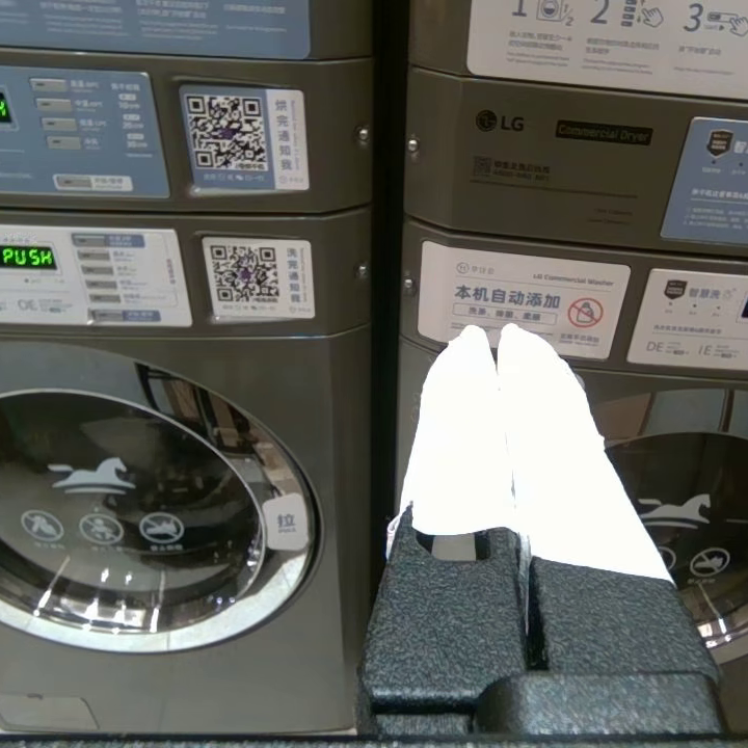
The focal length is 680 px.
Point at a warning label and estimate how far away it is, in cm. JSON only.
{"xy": [489, 289], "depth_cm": 64.1}
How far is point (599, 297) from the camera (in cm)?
63.5
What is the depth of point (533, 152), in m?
0.558
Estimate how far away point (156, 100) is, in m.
0.543
